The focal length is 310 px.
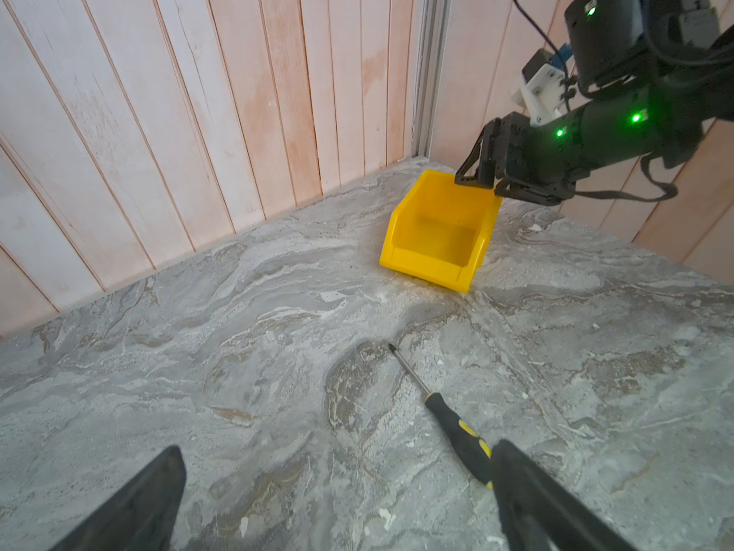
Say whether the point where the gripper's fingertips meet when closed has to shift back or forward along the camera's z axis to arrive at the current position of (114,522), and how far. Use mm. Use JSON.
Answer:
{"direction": "back", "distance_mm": 33}

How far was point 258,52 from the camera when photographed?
46.4cm

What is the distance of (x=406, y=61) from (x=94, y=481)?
0.785 m

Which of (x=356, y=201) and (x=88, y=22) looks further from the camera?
(x=356, y=201)

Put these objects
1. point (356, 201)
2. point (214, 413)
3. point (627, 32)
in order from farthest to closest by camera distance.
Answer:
point (356, 201) > point (214, 413) > point (627, 32)

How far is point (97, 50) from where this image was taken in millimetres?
345

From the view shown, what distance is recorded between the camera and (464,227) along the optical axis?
535 mm

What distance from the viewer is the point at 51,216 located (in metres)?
0.376

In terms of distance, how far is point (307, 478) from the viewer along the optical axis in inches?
10.58

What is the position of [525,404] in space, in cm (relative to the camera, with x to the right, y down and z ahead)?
(15.8, 12.2, 32.5)

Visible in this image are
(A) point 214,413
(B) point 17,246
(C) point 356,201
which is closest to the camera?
(A) point 214,413

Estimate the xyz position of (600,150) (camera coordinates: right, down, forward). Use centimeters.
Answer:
(19.9, -10.0, 28.7)

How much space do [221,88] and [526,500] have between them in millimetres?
552

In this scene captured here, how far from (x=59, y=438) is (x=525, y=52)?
82.7cm

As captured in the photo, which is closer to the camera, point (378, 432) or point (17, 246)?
point (378, 432)

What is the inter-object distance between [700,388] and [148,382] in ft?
1.921

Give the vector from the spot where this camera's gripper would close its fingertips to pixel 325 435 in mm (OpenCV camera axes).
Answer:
(-32, 93, 202)

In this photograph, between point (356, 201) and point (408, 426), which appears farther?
point (356, 201)

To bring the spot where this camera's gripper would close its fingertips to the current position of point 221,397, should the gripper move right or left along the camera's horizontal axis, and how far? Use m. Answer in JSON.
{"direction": "left", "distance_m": 0.148}

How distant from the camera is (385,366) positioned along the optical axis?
35.0 cm

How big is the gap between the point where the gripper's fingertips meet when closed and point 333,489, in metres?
0.211

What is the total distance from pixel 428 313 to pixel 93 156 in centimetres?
48.4

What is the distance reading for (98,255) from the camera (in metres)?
0.431

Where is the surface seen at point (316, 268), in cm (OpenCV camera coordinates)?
(-7.9, -0.9, 46.5)

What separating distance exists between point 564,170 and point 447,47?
0.471 metres

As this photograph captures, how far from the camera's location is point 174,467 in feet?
0.263

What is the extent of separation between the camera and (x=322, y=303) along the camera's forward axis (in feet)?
1.361
